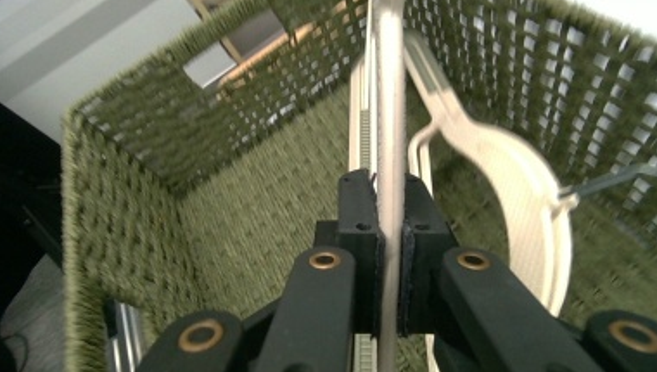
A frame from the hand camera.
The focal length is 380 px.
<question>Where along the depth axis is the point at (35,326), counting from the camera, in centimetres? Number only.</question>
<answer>116.1</answer>
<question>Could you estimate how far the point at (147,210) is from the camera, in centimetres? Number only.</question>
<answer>28.0</answer>
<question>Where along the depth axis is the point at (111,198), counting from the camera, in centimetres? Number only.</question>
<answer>24.6</answer>
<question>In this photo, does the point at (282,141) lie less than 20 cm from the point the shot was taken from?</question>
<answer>No</answer>
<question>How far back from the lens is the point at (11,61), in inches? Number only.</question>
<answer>43.1</answer>
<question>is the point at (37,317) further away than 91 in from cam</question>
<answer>No</answer>
